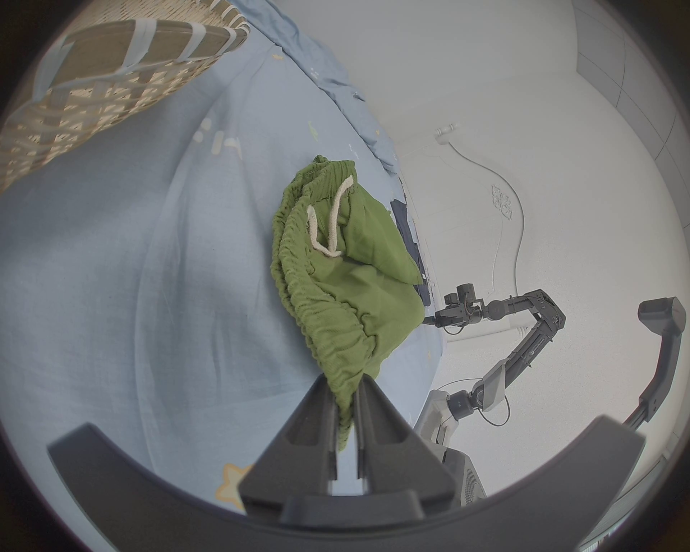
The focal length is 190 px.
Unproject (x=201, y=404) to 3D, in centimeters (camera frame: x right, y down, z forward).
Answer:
(-7.6, 6.8, 7.1)

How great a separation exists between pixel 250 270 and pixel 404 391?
13.24 inches

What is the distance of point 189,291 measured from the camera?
0.085 m

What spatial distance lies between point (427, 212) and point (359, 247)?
3.485 feet

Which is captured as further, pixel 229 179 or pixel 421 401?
pixel 421 401

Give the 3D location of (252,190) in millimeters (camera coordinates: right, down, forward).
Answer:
(-78, -73, 140)

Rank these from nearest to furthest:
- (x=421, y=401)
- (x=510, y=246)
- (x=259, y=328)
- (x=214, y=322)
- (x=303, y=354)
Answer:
(x=214, y=322) → (x=259, y=328) → (x=303, y=354) → (x=421, y=401) → (x=510, y=246)

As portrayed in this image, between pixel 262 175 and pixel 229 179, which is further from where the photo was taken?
pixel 262 175

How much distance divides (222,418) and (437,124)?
1815mm

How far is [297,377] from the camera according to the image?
0.434ft

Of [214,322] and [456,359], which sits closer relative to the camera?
[214,322]

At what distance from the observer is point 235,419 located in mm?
83

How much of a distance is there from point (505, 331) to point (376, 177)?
964 mm

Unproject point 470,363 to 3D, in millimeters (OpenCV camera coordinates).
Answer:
(616, 425, 752)

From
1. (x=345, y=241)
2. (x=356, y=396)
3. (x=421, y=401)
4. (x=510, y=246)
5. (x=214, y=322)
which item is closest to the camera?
(x=356, y=396)

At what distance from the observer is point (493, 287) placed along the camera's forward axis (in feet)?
2.673

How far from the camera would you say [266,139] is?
168 mm

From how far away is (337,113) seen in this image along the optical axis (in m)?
0.451

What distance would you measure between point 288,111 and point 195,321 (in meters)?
0.310

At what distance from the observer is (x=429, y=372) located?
0.534m

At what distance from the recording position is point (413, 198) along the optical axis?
1.126 metres

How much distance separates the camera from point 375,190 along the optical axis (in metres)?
0.513

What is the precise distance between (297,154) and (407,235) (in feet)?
1.880
